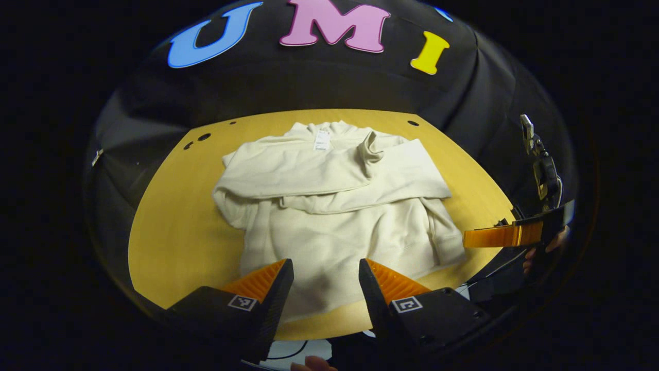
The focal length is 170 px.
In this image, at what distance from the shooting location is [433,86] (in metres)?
0.531

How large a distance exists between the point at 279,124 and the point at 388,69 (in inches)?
19.66

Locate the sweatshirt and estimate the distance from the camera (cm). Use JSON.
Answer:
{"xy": [329, 226], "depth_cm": 24.6}

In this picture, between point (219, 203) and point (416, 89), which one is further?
point (416, 89)

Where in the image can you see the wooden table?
(175, 237)

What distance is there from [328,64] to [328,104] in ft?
0.704

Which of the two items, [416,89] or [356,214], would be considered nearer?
[356,214]

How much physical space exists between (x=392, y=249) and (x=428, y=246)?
0.068 m

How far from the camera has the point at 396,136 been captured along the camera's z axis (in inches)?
18.97

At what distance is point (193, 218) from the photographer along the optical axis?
0.788 feet

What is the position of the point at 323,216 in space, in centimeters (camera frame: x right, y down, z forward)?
(-0.7, 4.9, 25.8)

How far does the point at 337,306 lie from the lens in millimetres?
157

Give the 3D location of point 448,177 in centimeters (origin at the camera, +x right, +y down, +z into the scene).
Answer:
(33.1, -3.7, 36.6)

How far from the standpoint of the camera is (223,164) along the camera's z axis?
35.7cm

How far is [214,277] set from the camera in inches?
6.65

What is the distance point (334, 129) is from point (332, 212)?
323 mm

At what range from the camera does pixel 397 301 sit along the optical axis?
0.207ft

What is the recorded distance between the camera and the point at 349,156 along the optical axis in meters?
0.371

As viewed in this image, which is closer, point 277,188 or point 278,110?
point 277,188
